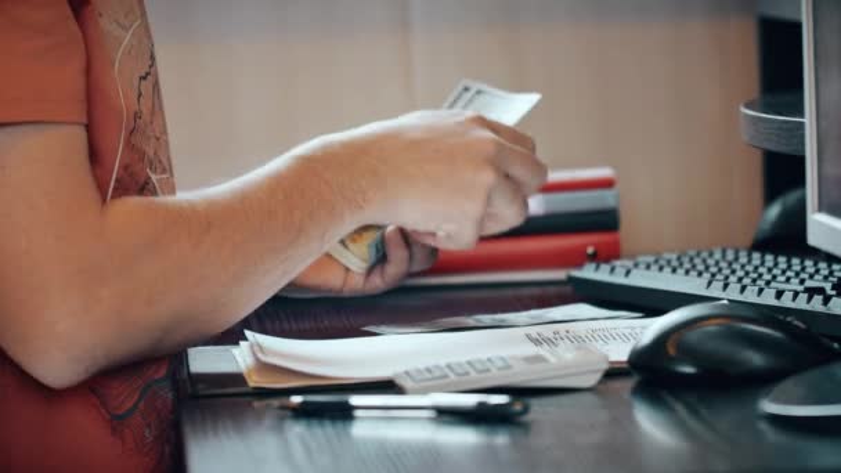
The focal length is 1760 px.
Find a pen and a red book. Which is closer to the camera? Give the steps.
Pen: pixel (401, 404), depth ≈ 89.4 cm
Red book: pixel (530, 253), depth ≈ 132.8 cm
Depths: 89.4 < 132.8
Closer to the camera: pen
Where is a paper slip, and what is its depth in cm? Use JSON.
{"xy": [439, 346], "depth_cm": 100.3}
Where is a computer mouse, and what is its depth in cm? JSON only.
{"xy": [728, 346], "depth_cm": 90.5}
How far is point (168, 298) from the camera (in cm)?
96.4
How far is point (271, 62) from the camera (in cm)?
150.2
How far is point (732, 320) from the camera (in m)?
0.910
